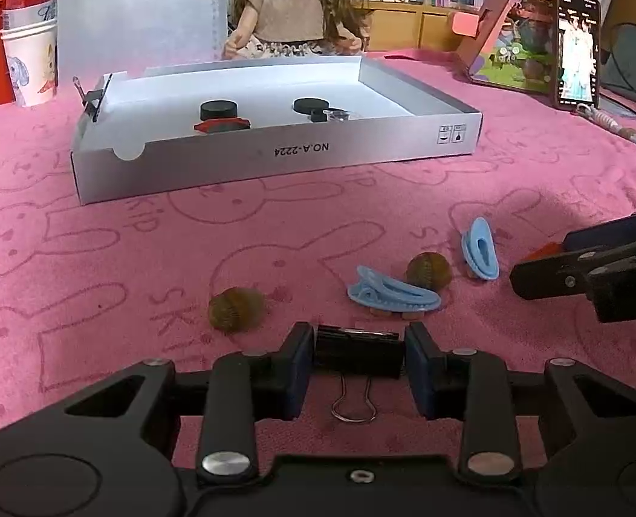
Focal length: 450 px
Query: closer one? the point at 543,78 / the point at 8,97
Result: the point at 8,97
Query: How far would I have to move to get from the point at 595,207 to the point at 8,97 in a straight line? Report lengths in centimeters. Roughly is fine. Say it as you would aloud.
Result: sixty-six centimetres
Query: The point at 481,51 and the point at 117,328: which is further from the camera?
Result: the point at 481,51
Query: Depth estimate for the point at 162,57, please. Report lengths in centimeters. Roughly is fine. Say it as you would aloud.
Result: forty-nine centimetres
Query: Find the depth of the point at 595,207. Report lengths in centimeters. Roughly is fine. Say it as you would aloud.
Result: twenty-nine centimetres
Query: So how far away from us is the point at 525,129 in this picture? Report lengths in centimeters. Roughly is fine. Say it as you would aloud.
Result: forty-two centimetres
